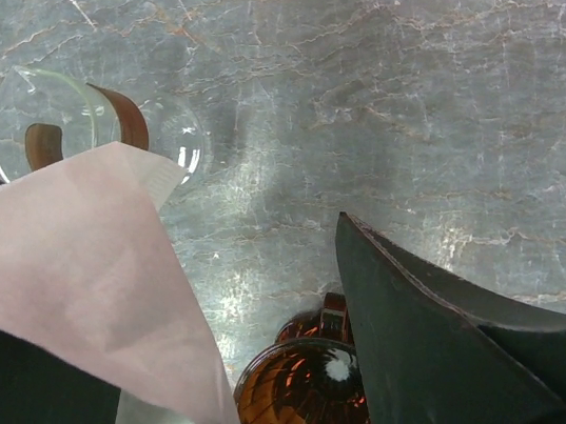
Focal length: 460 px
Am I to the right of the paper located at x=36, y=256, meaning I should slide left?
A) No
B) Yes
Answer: B)
